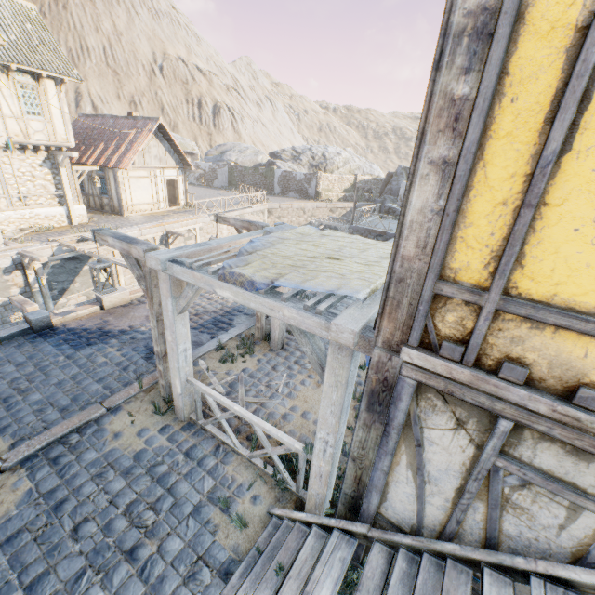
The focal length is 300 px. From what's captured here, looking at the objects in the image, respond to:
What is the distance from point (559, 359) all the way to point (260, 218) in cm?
2888

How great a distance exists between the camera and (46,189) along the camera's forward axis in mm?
15461

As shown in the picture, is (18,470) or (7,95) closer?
(18,470)

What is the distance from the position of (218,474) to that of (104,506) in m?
1.46

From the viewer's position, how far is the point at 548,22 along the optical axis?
144 centimetres

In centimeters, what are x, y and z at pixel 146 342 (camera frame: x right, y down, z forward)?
(-369, 110, 727)

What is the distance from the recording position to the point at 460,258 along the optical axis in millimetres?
1967

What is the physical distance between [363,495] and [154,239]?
60.2 ft

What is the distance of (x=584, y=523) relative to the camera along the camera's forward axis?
79.9 inches

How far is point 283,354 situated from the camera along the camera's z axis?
23.9ft

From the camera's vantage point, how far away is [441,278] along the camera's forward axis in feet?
6.79

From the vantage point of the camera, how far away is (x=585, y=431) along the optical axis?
5.98 ft

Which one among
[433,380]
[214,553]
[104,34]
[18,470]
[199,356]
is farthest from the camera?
[104,34]

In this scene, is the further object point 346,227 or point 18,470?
point 346,227

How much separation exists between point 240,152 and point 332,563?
46.0m

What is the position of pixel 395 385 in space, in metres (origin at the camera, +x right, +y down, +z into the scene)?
(0.83, 0.74, 2.51)

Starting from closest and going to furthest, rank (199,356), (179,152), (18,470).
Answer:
(18,470) → (199,356) → (179,152)

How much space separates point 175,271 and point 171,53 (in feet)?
294

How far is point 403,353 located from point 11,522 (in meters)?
5.14

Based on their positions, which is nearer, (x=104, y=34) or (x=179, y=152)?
(x=179, y=152)

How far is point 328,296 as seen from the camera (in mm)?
3314

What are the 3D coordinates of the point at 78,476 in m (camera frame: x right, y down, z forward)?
(-3.13, 2.56, 4.25)

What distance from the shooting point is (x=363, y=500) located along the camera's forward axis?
313 centimetres
